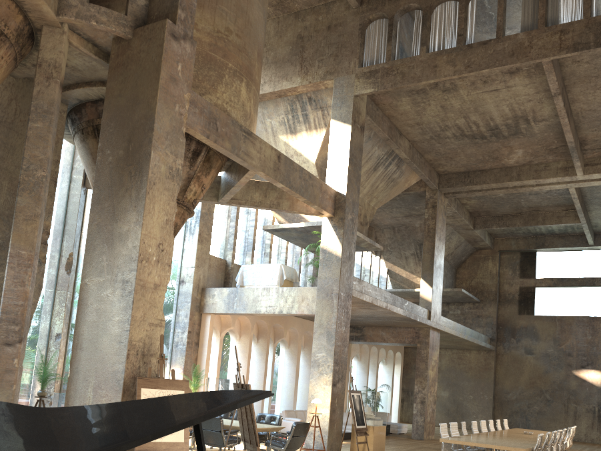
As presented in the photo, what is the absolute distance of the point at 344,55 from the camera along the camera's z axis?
15653 mm

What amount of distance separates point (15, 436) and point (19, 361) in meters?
7.41

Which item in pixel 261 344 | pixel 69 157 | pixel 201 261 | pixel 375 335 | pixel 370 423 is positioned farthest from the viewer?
pixel 370 423

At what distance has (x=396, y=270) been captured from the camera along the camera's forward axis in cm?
2778

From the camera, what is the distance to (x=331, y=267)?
14.2 metres

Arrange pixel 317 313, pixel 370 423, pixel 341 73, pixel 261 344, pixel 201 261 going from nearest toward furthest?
pixel 317 313, pixel 341 73, pixel 201 261, pixel 261 344, pixel 370 423

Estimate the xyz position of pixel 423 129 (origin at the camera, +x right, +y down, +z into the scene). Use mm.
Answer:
(3654, -2826, 17963)

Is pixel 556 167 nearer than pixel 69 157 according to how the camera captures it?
Yes

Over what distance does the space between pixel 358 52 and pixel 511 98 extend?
13.7ft

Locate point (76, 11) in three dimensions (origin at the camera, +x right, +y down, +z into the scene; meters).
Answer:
(-3.10, -2.92, 8.66)

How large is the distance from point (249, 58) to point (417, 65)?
14.8 ft

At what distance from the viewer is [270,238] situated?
19.6m

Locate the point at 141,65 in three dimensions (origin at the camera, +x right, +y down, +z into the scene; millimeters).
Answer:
(-2245, -2221, 8703)

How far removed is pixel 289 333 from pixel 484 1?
12.3 m

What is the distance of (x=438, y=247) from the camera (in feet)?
69.0

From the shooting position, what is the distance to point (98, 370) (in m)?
7.63

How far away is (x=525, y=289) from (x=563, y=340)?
9.75 ft

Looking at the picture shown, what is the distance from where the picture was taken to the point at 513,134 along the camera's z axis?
17761 mm

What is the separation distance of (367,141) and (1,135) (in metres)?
10.6

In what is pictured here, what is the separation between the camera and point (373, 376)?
2578cm

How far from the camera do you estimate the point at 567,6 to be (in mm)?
13312

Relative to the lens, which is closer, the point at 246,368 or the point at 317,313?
the point at 317,313

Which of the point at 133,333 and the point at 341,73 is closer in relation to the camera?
the point at 133,333
